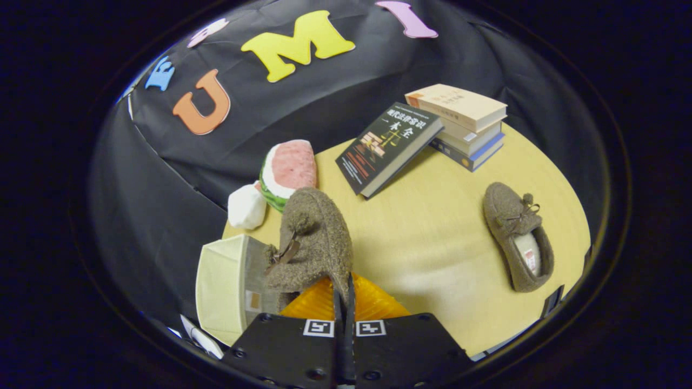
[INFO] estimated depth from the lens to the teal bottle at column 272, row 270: no teal bottle in this image
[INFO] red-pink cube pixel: not in the image
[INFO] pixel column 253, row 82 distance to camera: 17.2 in
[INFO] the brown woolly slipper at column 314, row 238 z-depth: 5.6 in
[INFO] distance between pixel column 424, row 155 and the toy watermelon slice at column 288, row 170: 14.3 in
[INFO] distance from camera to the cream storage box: 12.0 in
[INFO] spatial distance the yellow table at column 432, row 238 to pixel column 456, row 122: 12.4 in
